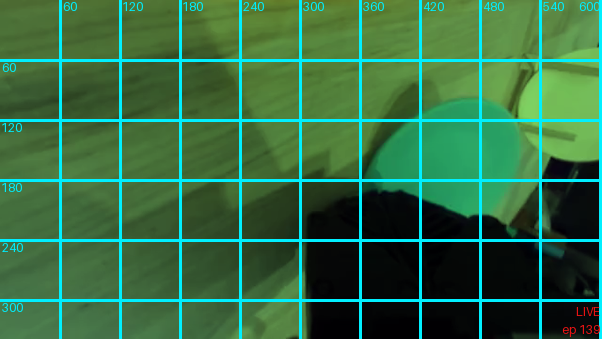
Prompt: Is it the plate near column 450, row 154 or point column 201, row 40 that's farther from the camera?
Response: the plate near column 450, row 154

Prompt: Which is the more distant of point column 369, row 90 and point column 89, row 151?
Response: point column 369, row 90

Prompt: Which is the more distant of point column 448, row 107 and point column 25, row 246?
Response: point column 448, row 107

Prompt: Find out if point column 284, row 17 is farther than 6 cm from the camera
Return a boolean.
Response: true

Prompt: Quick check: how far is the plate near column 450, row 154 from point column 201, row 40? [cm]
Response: 15.7 cm

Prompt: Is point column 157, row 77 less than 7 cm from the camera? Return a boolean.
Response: false

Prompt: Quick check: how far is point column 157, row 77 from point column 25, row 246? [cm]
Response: 5.4 cm

